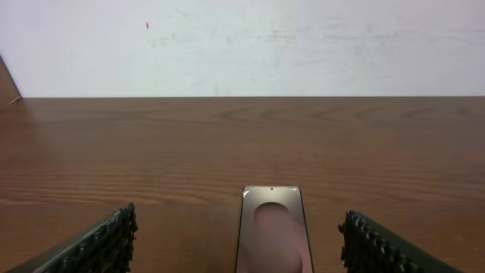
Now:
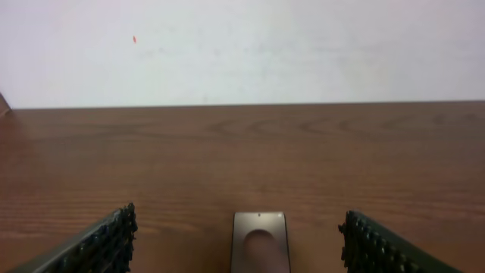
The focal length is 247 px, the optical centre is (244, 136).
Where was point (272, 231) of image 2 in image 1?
[286, 204]
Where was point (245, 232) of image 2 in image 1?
[255, 204]
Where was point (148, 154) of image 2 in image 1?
[154, 135]
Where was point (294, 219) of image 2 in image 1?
[309, 195]
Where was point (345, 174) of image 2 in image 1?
[364, 155]
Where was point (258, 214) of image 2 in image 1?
[271, 188]
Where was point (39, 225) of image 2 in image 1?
[34, 194]
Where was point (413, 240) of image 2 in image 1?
[447, 217]
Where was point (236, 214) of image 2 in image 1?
[246, 187]
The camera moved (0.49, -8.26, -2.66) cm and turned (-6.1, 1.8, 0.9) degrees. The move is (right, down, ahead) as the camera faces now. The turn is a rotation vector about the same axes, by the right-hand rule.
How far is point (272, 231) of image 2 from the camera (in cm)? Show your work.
Match in image 1: (286, 204)
Lens distortion: small
Corrected for the turn = (286, 204) rotated by (6.1, -1.8, -0.9) degrees = (278, 176)
Shift in y = 176 - 231 = -55 px
Pixels from centre = 176 - 136 = 40 px
Depth = (focal length * move down - pixels from centre * move ahead) / shift = (247 * (-8.26) - 40 * (-2.66)) / (-55) = (-2040.22 - (-106.4)) / (-55) = -1933.82 / (-55) = 35.2 cm
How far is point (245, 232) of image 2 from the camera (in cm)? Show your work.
Match in image 1: (255, 204)
Lens distortion: small
Corrected for the turn = (255, 204) rotated by (6.1, -1.8, -0.9) degrees = (248, 176)
Shift in y = 176 - 232 = -56 px
Pixels from centre = 176 - 136 = 40 px
Depth = (focal length * move down - pixels from centre * move ahead) / shift = (247 * (-8.26) - 40 * (-2.66)) / (-56) = (-2040.22 - (-106.4)) / (-56) = -1933.82 / (-56) = 34.5 cm
